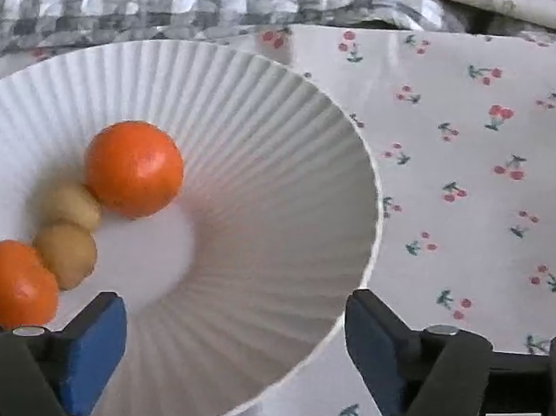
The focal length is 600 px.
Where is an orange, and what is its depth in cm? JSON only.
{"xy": [130, 161], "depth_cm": 23.9}
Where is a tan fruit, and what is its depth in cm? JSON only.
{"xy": [68, 251], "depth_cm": 22.4}
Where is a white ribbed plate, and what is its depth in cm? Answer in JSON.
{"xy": [233, 284], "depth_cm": 22.5}
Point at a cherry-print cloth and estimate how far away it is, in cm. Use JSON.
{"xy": [549, 201], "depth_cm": 23.8}
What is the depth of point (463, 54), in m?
0.310
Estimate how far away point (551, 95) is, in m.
0.283
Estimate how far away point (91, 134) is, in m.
0.289
